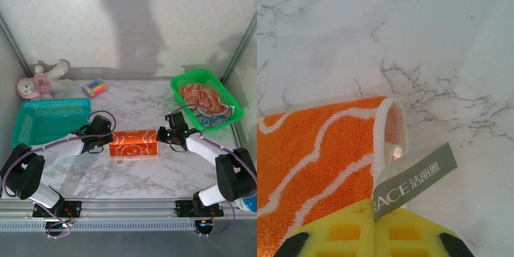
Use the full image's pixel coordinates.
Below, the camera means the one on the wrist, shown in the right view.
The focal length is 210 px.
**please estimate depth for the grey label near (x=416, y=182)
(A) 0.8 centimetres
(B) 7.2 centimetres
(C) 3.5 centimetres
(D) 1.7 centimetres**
(B) 7.2 centimetres

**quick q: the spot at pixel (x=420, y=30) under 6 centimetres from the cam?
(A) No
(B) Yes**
(A) No

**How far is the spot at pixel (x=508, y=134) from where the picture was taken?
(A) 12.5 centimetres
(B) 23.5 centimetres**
(A) 12.5 centimetres

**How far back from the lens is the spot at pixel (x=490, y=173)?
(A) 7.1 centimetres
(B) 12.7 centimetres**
(B) 12.7 centimetres

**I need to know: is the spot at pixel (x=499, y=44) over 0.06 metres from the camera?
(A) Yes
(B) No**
(A) Yes

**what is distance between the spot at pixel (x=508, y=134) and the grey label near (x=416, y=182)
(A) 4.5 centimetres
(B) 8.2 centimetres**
(B) 8.2 centimetres

